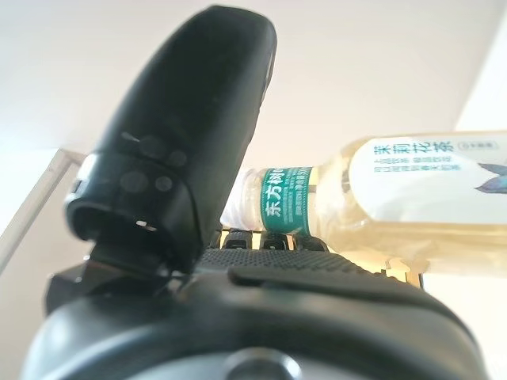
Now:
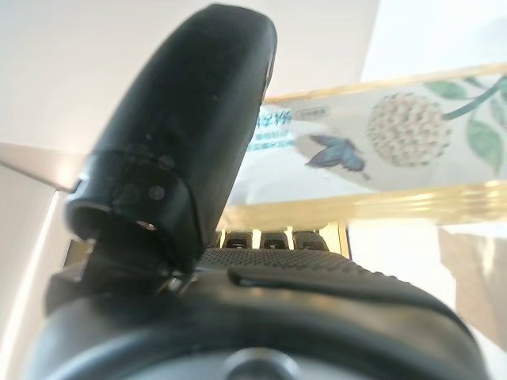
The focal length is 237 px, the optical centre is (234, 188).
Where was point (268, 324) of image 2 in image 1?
on the gripper
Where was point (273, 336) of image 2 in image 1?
on the gripper
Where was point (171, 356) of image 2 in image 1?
on the gripper
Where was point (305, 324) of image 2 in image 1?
on the gripper
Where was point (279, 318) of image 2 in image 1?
on the gripper
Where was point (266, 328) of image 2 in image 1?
on the gripper
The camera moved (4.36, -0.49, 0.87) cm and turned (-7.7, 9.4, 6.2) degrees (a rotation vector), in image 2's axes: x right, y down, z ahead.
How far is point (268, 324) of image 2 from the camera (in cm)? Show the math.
In image 1: it moves with the camera, so can't triangulate
Depth ≈ 4.4 cm
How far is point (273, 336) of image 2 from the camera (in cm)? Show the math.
In image 1: it moves with the camera, so can't triangulate
Depth ≈ 4.3 cm
